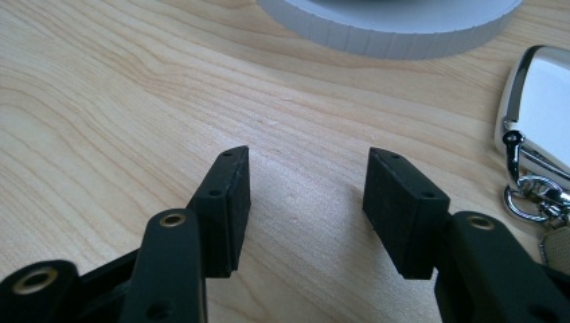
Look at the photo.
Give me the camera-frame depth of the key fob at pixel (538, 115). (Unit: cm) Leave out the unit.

11.6

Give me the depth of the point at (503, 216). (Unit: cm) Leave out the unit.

10.7

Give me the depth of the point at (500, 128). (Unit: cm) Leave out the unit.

11.6

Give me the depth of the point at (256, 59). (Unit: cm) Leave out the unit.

14.7

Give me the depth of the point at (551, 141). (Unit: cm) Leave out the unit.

11.0

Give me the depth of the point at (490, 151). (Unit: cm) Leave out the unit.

12.1

